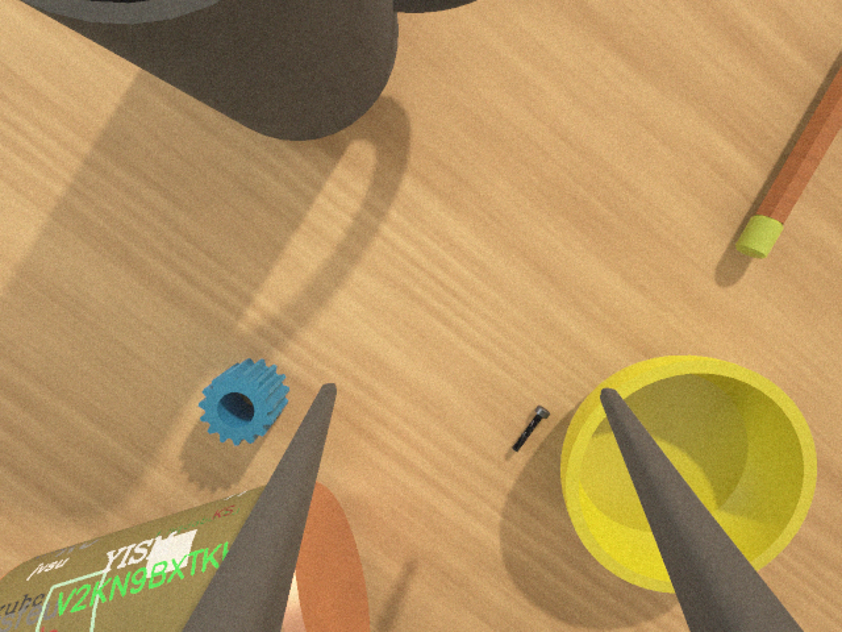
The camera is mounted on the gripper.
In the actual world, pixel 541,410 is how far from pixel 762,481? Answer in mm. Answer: roughly 87 millimetres
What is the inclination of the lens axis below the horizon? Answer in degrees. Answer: roughly 81 deg
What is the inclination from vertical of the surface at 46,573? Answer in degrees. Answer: roughly 12 deg
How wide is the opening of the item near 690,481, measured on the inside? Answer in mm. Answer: roughly 77 millimetres
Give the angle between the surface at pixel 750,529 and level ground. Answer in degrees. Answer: roughly 80 deg
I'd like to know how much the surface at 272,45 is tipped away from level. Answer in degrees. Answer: roughly 90 deg
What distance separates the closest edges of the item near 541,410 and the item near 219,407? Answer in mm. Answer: roughly 89 millimetres
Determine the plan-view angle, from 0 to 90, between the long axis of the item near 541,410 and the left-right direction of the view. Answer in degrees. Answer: roughly 57 deg
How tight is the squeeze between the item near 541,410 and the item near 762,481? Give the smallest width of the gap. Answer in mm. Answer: roughly 8 millimetres
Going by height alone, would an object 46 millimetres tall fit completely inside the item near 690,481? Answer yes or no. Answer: no
